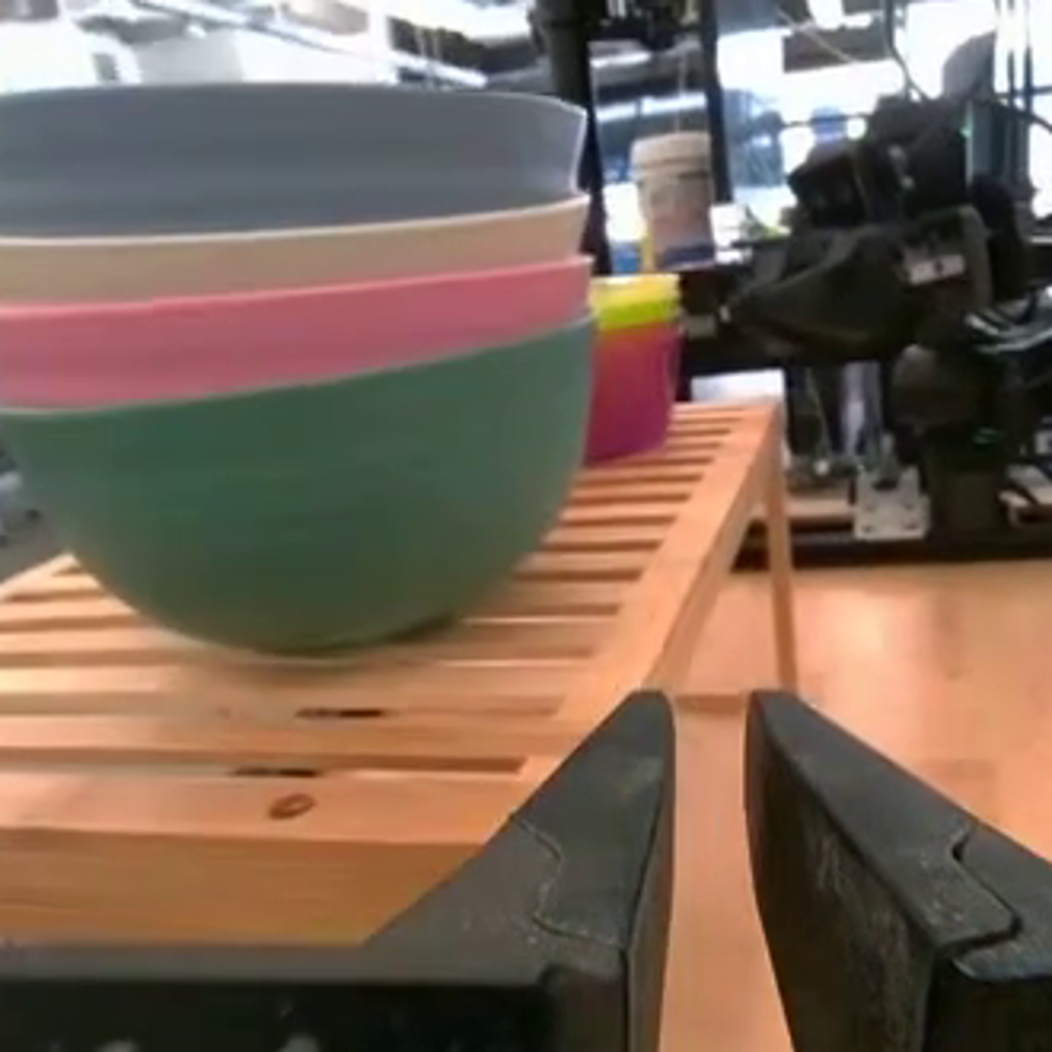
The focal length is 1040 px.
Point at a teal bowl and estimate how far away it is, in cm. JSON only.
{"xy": [310, 514], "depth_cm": 20.4}
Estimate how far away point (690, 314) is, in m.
0.659
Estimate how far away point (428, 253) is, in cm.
19.8
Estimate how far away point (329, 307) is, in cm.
18.9
